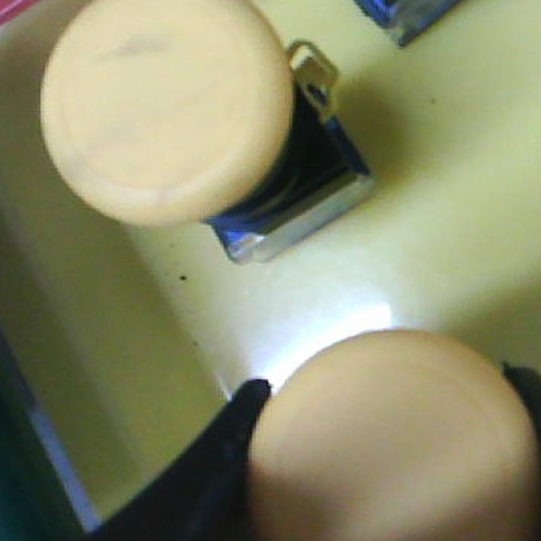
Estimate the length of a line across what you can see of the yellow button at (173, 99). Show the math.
Physical size: about 3.8 cm
Endpoints: (42, 99), (291, 99)
Size in pixels = 291 - 42 = 249 px
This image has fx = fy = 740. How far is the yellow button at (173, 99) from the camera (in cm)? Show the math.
Depth = focal length * physical size / size in pixels = 740 * 3.8 / 249 = 11.3 cm
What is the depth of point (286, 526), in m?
0.089
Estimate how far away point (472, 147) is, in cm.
17.8
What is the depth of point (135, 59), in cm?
10.8
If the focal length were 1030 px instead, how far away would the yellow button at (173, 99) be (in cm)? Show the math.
Depth = focal length * physical size / size in pixels = 1030 * 3.8 / 249 = 15.7 cm
